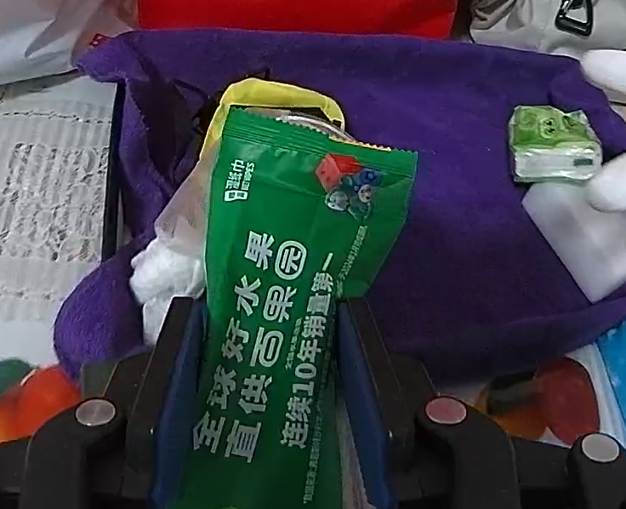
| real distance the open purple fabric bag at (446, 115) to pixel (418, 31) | 6.5 cm |
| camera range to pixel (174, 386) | 8.5 cm |
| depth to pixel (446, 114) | 34.1 cm |
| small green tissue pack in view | yes |
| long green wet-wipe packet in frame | yes |
